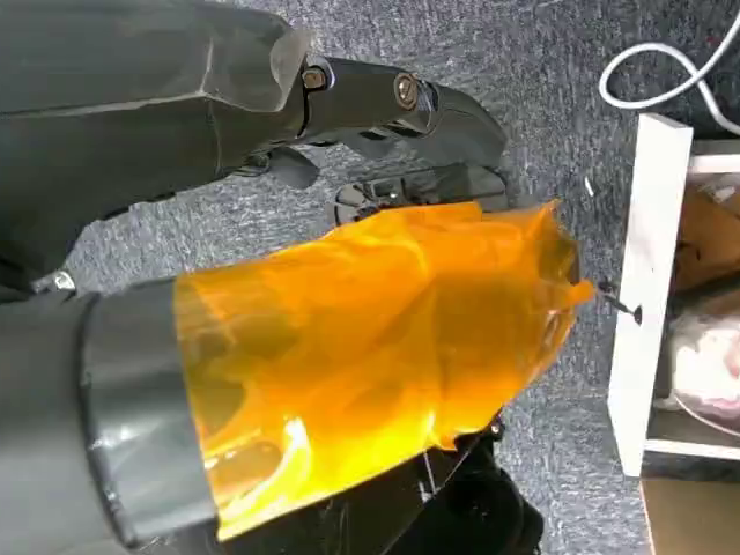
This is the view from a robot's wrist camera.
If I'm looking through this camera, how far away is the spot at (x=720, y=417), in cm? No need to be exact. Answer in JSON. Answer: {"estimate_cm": 49}
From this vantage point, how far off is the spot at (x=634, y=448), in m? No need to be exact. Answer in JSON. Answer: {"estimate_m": 0.50}
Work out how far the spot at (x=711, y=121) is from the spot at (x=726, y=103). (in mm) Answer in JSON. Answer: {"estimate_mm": 19}
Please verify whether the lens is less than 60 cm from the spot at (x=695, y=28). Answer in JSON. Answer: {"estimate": true}
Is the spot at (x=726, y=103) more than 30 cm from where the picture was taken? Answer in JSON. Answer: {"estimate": true}
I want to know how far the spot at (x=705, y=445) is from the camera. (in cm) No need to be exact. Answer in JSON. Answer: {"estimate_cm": 49}
